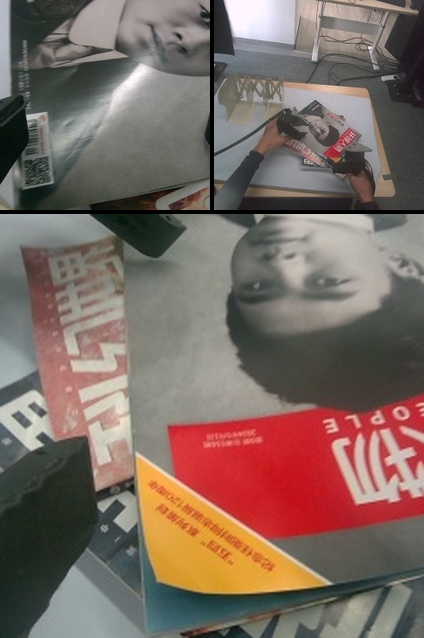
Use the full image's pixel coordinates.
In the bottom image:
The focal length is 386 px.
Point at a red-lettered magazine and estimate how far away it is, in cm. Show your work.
Pixel: (76, 347)
Edges: (40, 371), (128, 360)
Size in the image = sqrt((128 - 40)^2 + (371 - 360)^2) = 89 px
Physical size ≈ 3.9 cm
Depth = focal length * physical size / size in the image = 386 * 3.9 / 89 = 16.9 cm
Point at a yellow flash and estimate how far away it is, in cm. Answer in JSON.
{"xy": [212, 543], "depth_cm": 11.2}
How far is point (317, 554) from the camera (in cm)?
11.3
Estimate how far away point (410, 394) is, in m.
0.15
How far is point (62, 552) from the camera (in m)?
0.07
